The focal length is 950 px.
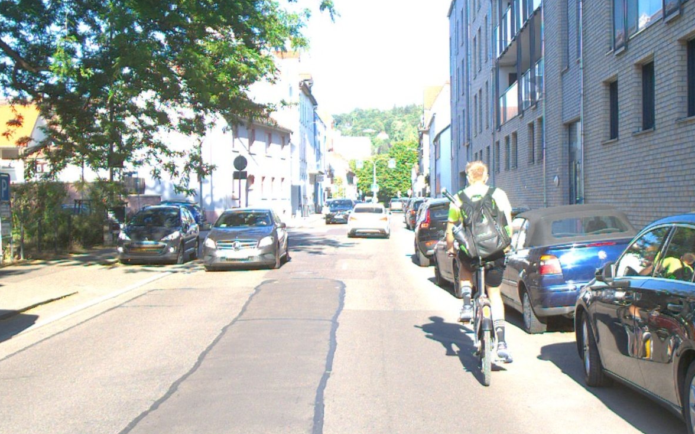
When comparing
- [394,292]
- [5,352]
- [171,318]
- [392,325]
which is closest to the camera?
[5,352]

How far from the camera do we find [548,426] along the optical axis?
6.86m

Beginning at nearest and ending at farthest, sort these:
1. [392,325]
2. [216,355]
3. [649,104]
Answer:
[216,355] < [392,325] < [649,104]

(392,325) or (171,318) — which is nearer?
(392,325)

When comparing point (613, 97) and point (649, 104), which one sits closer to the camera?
point (649, 104)

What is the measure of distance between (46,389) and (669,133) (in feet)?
36.6

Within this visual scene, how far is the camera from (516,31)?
33.2m

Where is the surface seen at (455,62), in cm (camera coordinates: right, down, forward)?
(706, -965, 6212)

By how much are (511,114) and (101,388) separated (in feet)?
93.3

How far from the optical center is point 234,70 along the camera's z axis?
21.0 meters

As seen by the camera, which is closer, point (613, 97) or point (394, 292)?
point (394, 292)

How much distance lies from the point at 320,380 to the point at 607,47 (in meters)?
13.8

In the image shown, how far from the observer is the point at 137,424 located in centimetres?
708

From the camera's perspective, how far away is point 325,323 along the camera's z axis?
12206 millimetres

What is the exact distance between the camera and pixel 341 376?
339 inches

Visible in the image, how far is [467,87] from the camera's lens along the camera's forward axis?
55247mm

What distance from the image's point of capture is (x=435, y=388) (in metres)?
7.95

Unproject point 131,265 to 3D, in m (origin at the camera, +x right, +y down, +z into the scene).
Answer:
(-5.46, 1.17, 24.32)

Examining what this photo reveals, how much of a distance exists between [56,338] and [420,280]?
29.0 feet

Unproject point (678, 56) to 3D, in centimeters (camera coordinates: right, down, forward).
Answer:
(532, -245, 1517)

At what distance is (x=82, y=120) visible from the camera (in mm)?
31214

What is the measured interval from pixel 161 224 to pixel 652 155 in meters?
14.0

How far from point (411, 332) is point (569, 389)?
3.85 metres
